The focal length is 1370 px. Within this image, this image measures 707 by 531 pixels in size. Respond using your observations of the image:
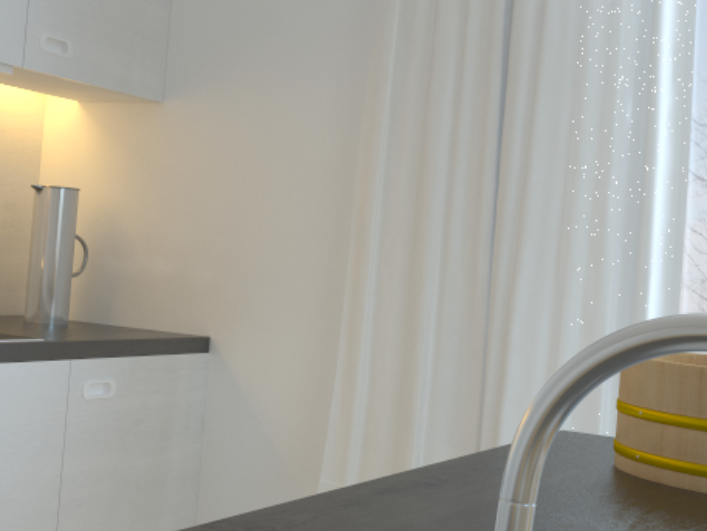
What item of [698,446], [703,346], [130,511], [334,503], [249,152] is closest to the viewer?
[703,346]

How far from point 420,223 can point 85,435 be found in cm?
90

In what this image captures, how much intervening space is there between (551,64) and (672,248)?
47 centimetres

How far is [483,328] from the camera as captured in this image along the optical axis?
10.2 ft

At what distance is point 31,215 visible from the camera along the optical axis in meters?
3.72

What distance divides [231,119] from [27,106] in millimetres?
607

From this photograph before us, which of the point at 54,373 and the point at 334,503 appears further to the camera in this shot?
the point at 54,373

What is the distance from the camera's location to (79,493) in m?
3.02

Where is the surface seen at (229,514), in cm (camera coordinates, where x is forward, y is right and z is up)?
(346, -31, -63)

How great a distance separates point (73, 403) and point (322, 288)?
0.71 m

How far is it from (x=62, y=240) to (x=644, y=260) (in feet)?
4.72

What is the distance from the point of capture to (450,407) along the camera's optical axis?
3.14 metres

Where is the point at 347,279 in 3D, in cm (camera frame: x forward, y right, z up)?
(327, -2, -3)

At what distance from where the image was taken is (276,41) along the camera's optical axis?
3.44 meters

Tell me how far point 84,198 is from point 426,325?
3.56 feet

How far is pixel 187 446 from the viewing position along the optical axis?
3437 millimetres

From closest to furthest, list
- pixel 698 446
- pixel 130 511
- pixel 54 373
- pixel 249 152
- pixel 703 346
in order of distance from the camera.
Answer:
1. pixel 703 346
2. pixel 698 446
3. pixel 54 373
4. pixel 130 511
5. pixel 249 152

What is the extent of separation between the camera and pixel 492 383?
10.1ft

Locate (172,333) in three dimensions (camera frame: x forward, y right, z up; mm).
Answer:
(3496, -464, -175)

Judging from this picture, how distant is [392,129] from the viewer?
3247 mm

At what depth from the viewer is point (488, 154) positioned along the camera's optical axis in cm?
311

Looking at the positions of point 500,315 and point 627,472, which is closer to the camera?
point 627,472

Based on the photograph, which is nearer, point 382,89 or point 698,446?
point 698,446
